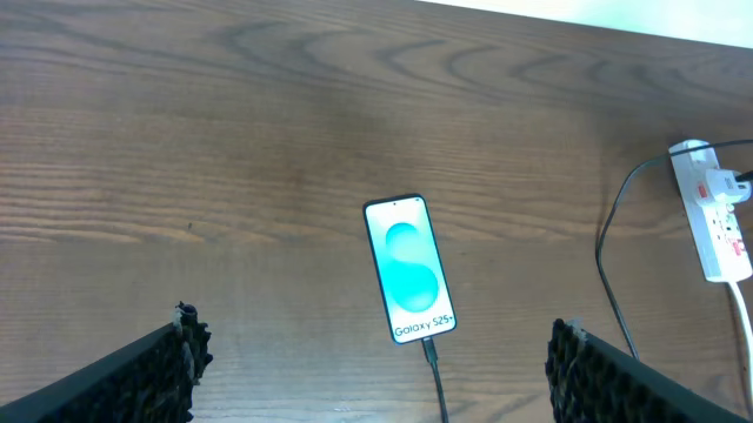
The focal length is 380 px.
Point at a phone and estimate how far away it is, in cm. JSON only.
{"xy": [417, 299], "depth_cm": 41.8}
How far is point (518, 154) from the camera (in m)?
0.512
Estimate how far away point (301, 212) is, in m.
0.428
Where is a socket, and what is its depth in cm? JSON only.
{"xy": [714, 228], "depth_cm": 52.2}
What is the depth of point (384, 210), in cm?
43.9
